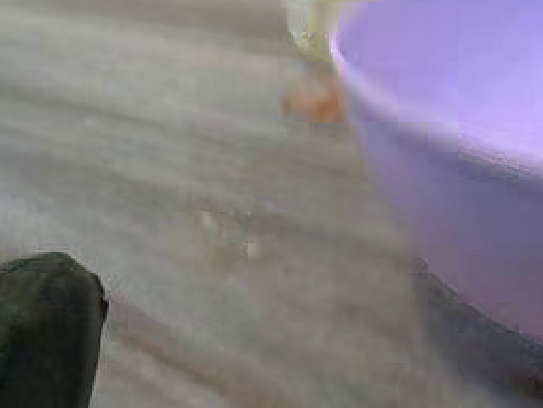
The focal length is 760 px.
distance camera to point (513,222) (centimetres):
10.1
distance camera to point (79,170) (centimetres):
25.0
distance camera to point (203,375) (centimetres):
15.6
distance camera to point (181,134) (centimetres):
26.4
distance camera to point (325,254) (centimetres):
18.7
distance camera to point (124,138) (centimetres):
26.8
